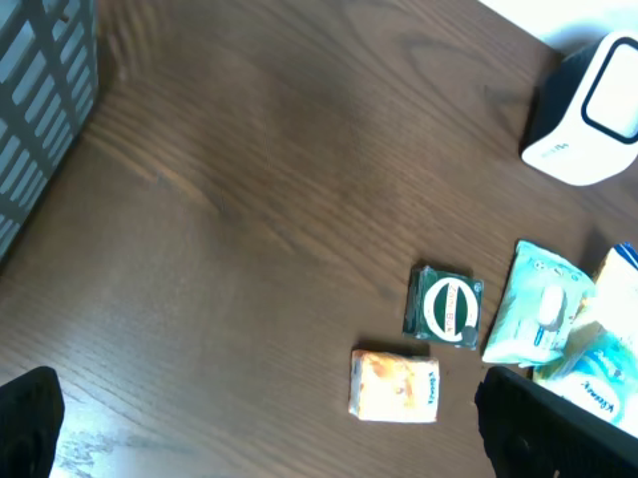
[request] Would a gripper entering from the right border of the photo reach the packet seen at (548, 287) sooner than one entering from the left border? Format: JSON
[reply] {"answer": "yes"}
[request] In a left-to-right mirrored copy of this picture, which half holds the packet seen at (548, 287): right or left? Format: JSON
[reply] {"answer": "left"}
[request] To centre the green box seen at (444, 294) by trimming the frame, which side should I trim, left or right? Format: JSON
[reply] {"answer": "left"}
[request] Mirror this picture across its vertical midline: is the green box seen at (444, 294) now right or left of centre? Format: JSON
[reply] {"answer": "left"}
